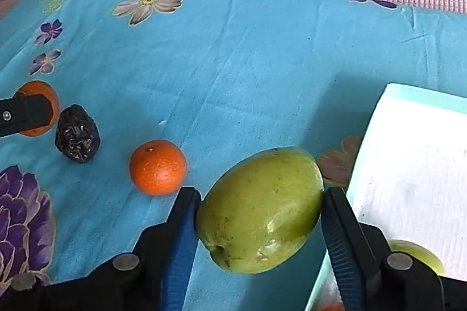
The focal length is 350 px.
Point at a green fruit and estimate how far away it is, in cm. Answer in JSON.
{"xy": [258, 214], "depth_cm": 10.4}
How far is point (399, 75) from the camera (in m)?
0.273
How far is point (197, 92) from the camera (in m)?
0.287
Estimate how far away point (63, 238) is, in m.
0.207
